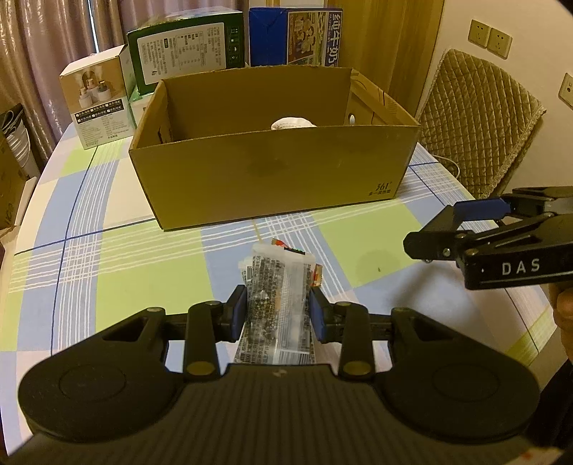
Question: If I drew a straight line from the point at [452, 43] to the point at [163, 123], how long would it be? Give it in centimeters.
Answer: About 100.5 cm.

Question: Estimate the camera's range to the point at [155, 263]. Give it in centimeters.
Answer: About 29.9 cm from the camera.

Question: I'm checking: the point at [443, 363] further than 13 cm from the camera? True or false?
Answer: False.

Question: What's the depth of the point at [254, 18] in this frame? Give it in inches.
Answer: Maybe 16.3 in.

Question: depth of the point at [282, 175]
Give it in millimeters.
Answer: Somewhere near 298 mm.

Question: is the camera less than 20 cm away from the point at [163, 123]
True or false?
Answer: False.

